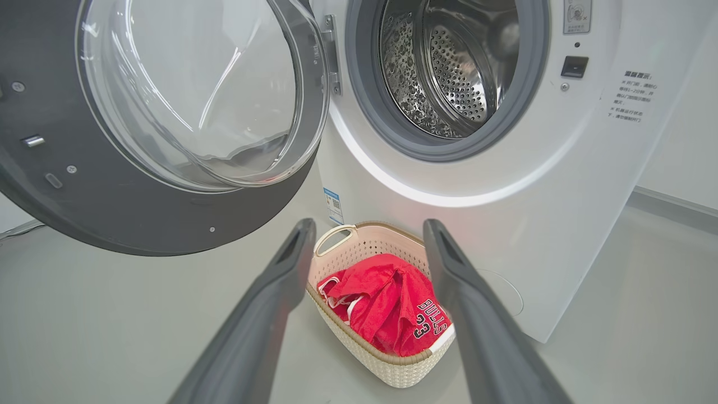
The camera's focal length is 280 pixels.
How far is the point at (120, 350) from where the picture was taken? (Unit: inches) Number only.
22.4

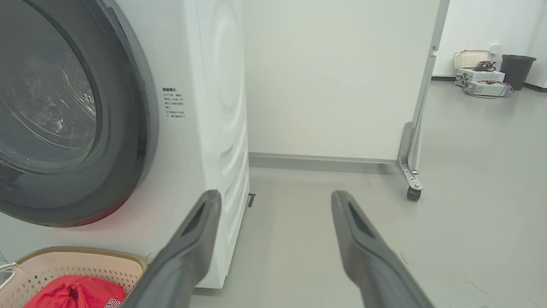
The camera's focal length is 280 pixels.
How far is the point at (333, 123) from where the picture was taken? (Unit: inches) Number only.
44.5

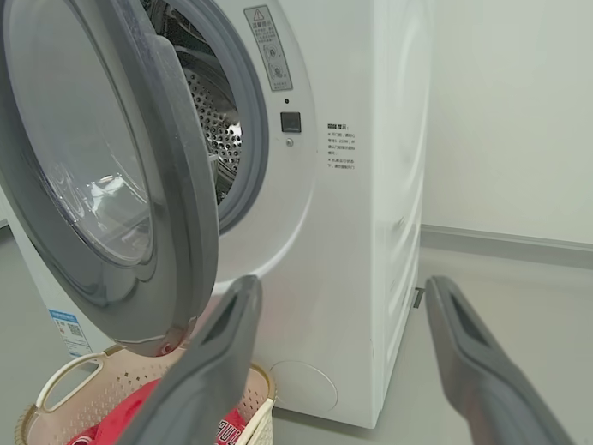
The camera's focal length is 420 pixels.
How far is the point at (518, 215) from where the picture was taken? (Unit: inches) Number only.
40.9

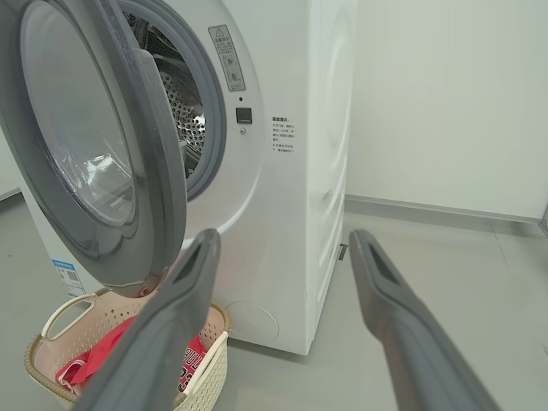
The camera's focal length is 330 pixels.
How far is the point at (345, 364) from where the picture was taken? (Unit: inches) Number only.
25.2

